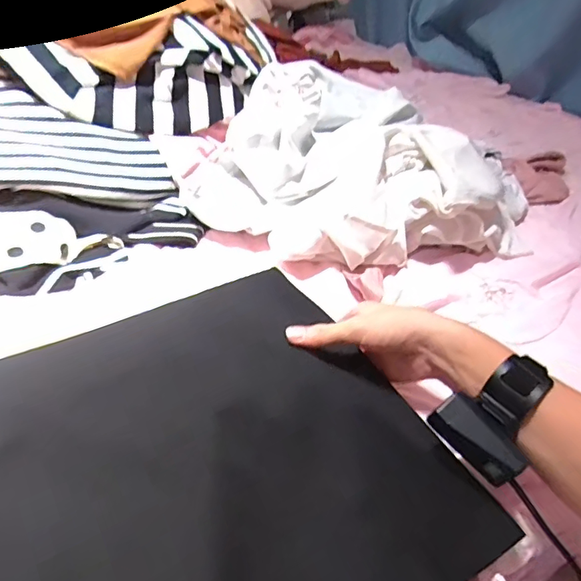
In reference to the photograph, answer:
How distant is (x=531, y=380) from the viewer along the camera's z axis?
1.204 feet

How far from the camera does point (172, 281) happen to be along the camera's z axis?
2.040 ft

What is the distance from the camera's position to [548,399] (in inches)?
14.37

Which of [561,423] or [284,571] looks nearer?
[284,571]

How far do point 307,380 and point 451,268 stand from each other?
1.193ft

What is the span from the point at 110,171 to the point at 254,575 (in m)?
0.556

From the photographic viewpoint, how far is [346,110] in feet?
2.999

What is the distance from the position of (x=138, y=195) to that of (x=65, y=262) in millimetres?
148

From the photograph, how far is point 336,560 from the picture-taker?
319 mm

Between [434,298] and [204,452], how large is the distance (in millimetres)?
354

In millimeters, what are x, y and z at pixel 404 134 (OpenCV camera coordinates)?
(166, -227, 710)

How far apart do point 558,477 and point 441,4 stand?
1.632 m

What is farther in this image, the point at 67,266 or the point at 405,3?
the point at 405,3

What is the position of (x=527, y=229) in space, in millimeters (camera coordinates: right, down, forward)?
(379, -98, 778)

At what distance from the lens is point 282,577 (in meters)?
0.311

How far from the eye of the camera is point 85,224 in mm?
648

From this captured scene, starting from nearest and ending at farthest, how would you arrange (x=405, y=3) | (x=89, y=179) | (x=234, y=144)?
(x=89, y=179)
(x=234, y=144)
(x=405, y=3)

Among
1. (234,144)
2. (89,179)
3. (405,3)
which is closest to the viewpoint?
(89,179)

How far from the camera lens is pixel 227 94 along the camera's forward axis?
77.4cm

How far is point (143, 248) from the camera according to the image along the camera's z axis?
65.1 cm

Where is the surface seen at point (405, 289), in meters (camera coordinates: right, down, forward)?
(0.140, -0.001, 0.598)

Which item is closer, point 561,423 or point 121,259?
point 561,423

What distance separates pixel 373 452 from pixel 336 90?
28.77 inches
